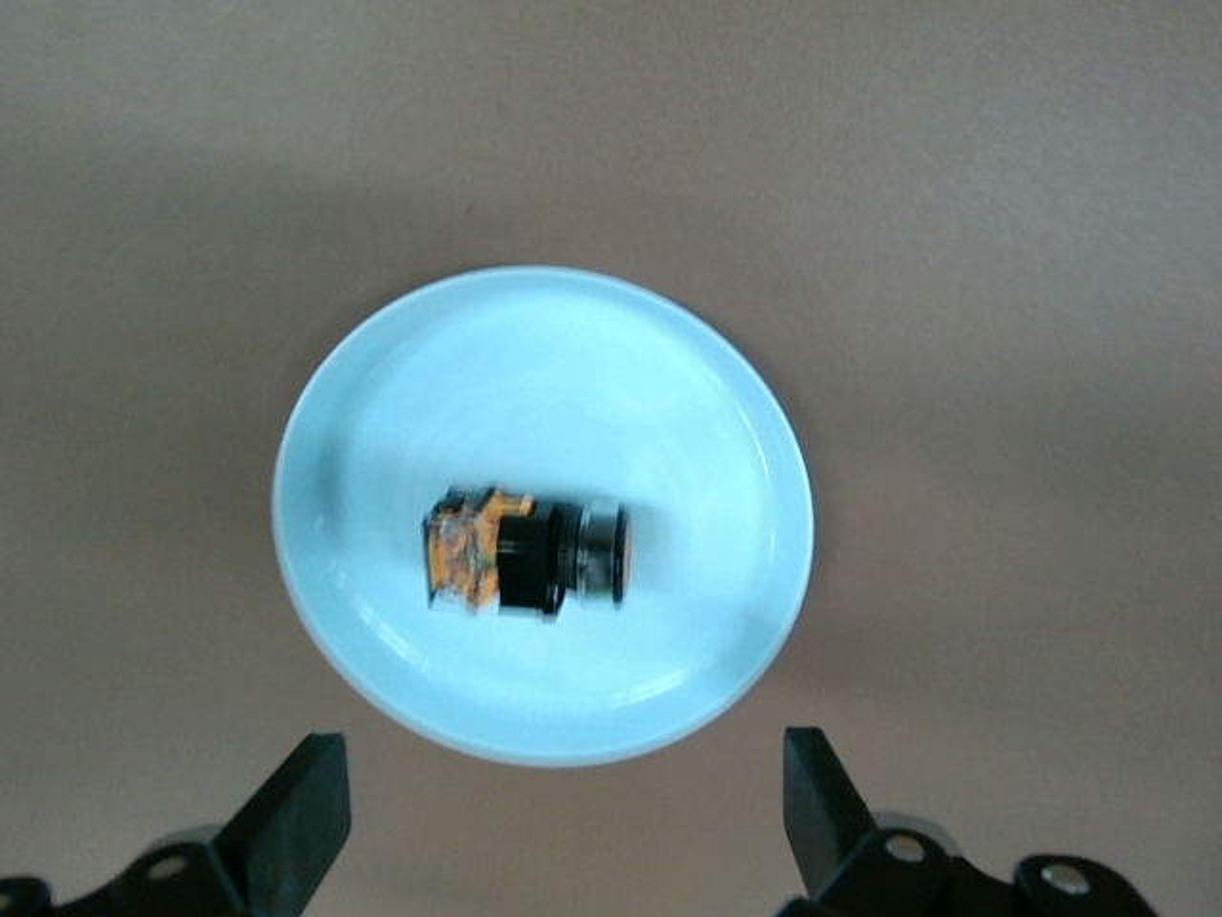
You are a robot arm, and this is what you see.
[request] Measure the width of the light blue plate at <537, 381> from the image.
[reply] around 185 mm
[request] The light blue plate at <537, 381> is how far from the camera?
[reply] around 256 mm
